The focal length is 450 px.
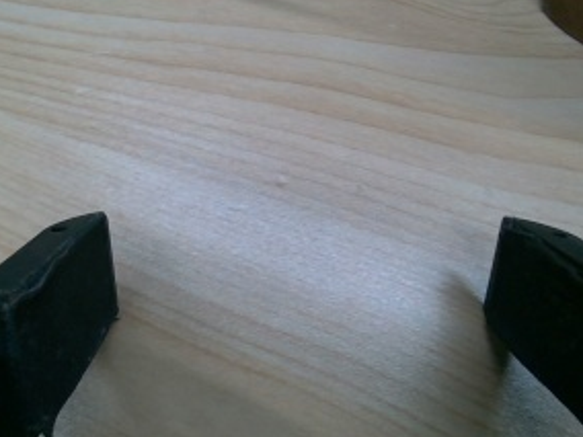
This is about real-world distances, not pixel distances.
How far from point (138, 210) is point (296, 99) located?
54 millimetres

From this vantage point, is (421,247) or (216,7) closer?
(421,247)

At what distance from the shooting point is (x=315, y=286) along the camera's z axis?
103 millimetres

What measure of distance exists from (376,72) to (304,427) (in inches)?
3.88

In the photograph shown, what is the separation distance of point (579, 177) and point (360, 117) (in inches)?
2.32

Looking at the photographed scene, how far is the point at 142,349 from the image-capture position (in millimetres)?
93

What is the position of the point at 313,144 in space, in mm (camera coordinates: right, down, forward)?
(6, -20, 121)

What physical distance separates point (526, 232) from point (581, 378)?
0.03 meters

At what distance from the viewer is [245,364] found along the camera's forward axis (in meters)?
0.09

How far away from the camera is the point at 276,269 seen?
10.4 cm

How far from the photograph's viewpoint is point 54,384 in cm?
6.4

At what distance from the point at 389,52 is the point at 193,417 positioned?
11.4 centimetres

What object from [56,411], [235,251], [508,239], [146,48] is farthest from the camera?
[146,48]

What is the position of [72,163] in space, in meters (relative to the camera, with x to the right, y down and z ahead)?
(-0.057, -0.015, 0.113)

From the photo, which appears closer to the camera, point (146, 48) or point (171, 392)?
point (171, 392)

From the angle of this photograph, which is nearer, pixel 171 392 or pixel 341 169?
pixel 171 392

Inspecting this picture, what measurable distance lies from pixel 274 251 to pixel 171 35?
3.10 inches

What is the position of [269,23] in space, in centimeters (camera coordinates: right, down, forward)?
(-0.7, -6.2, 14.1)

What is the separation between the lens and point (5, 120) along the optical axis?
0.12 meters

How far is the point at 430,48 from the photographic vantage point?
14.0 cm

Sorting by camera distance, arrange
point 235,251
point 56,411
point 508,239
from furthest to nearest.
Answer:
point 235,251 > point 508,239 > point 56,411

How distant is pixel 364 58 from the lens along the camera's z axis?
13.6 cm

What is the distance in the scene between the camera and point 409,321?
100 millimetres
